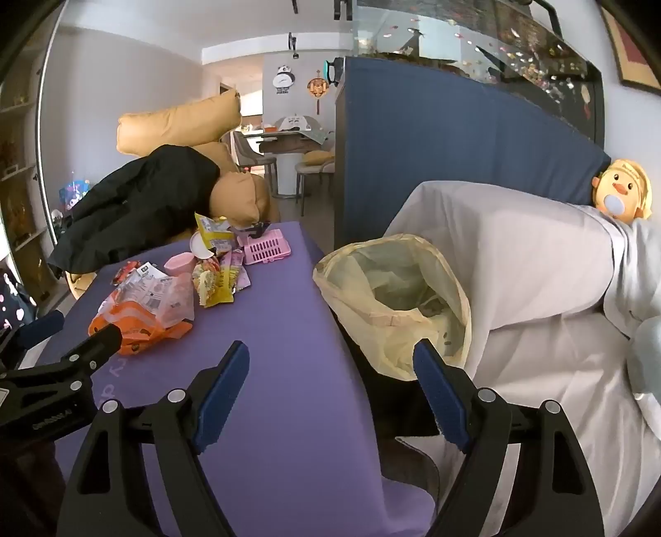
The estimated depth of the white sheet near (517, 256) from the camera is 30.3 cm.
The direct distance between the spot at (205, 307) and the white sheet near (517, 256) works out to 45.5 cm.
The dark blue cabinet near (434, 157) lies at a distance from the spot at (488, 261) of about 32.2 cm.
